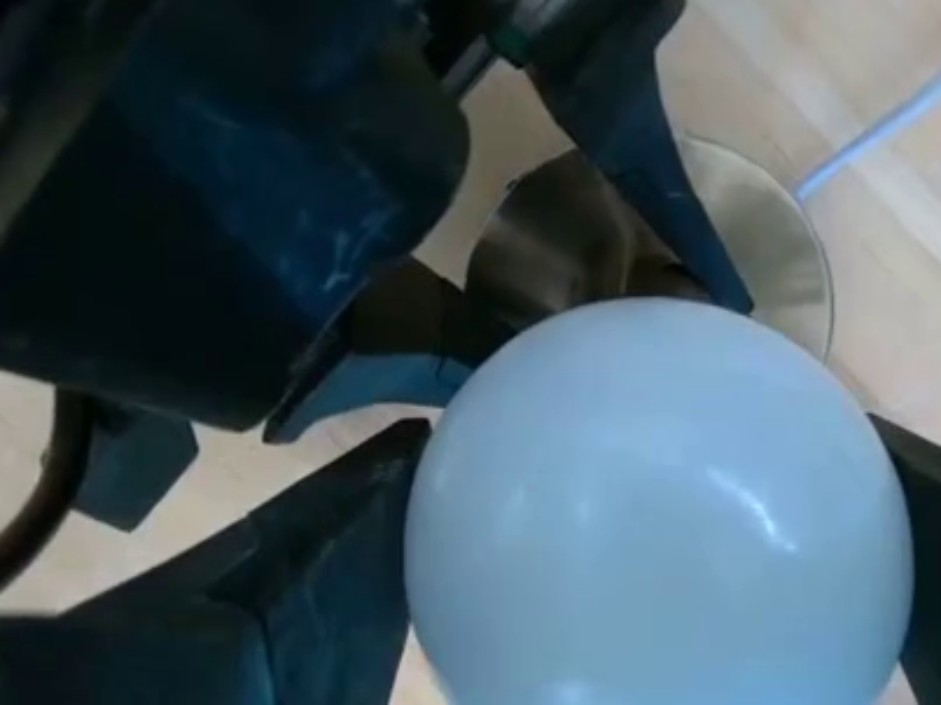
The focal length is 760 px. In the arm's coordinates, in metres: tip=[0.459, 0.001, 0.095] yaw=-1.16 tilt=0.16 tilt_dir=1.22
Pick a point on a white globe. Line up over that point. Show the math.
White globe: at (659, 535)
Spot straight below the gripper: (649, 454)
Offset right in the picture ≈ 0.001 m
Offset up in the picture ≈ 0.007 m, ignoring height (the point only appears below the landing spot because of the viewpoint)
Picture right, in the arm's axes = (cos(yaw), sin(yaw)) = (cos(-1.16), sin(-1.16)) = (0.399, -0.917)
Picture up, in the arm's axes = (-sin(yaw), cos(yaw)) = (0.917, 0.399)
Move = offset right * picture right + offset up * picture up = 0.001 * (0.399, -0.917) + 0.007 * (0.917, 0.399) = (0.007, 0.002) m
New position = tip + move = (0.459, 0.001) + (0.007, 0.002) = (0.466, 0.003) m
Distance to move = sqrt(0.007^2 + 0.002^2) = 0.007 m
Already lined up (within 0.02 m)? 0.007 < 0.02, so yes
